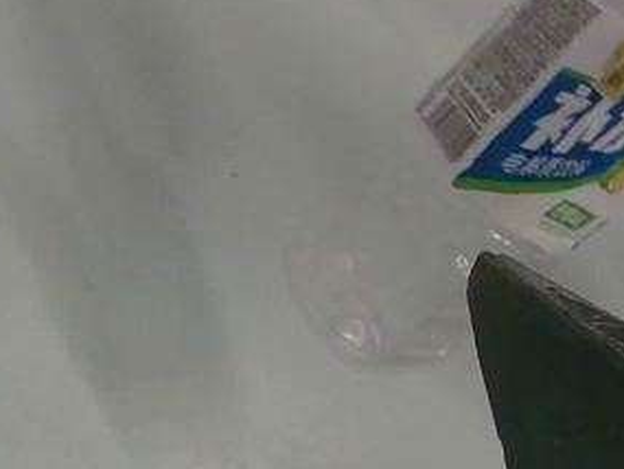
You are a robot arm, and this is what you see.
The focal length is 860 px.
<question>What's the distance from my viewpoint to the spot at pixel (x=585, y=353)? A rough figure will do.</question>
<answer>11 centimetres</answer>
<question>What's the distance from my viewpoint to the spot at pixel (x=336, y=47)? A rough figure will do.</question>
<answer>53 centimetres</answer>
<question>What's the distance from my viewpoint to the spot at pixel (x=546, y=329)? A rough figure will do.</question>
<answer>12 centimetres</answer>
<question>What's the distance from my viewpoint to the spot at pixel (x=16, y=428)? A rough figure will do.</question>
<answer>36 centimetres</answer>
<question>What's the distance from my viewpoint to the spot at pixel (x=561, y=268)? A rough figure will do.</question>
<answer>55 centimetres</answer>
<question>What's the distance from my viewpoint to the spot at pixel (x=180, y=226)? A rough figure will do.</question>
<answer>43 centimetres</answer>
